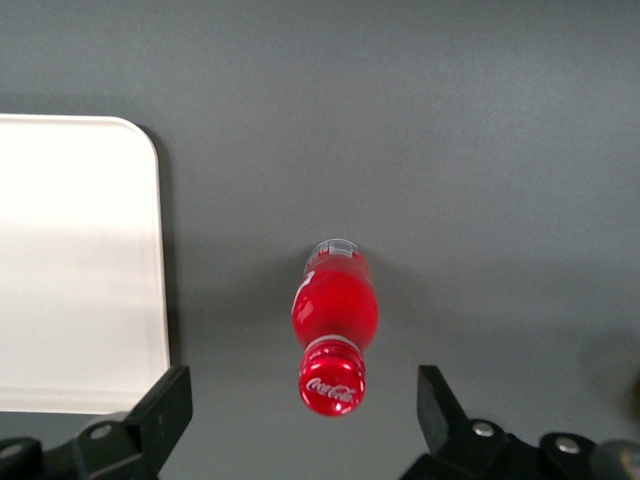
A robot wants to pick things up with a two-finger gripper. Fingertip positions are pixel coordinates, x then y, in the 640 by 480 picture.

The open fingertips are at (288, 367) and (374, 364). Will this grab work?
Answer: Yes

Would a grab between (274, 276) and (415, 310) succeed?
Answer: No

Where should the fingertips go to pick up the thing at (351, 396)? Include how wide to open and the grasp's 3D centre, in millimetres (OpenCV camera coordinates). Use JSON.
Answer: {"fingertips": [[280, 356], [381, 354]], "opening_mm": 52, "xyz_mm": [3, 59, 198]}

